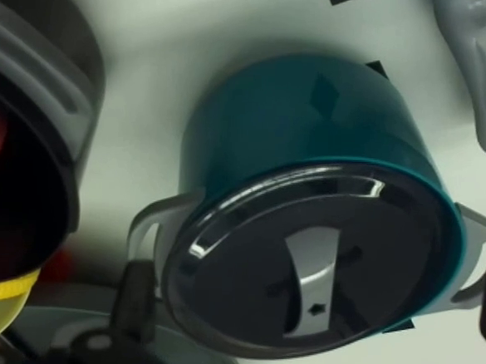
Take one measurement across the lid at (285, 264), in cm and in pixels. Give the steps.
True size: about 11.2 cm
Edges: (166, 300), (456, 215)
Size in the image = sqrt((456 - 166)^2 + (300 - 215)^2) = 302 px
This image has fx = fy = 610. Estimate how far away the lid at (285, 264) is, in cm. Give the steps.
Depth = focal length * true size / size in the image = 610 * 11.2 / 302 = 22.6 cm
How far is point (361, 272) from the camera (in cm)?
23.0
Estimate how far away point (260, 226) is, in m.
0.21
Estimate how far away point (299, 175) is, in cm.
20.0
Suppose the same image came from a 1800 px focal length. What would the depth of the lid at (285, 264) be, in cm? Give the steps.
Depth = focal length * true size / size in the image = 1800 * 11.2 / 302 = 66.8 cm
